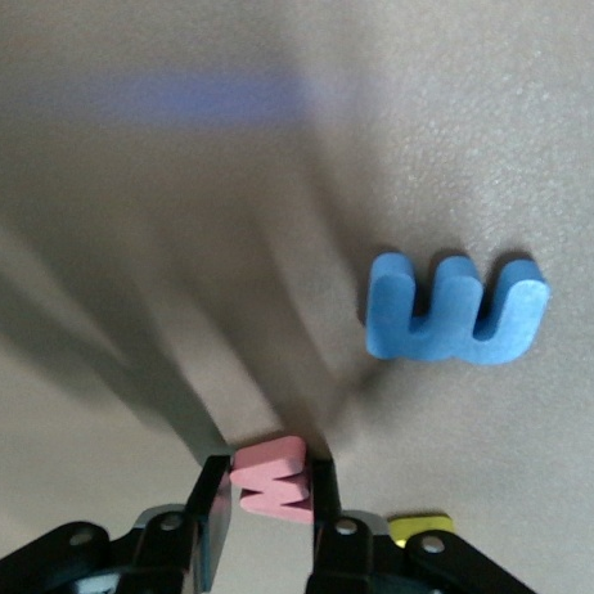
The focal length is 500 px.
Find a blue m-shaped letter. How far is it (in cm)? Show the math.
Location: (451, 331)
Edge pixels: (368, 304), (543, 313)
Size in the image = √((543 - 368)² + (313 - 304)²) = 175 px
Physical size ≈ 3.7 cm
Distance = focal length · physical size / size in the image = 500 · 3.7 / 175 = 10.6 cm
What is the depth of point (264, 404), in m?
0.140
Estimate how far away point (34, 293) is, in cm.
12.3
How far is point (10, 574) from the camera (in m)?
0.097
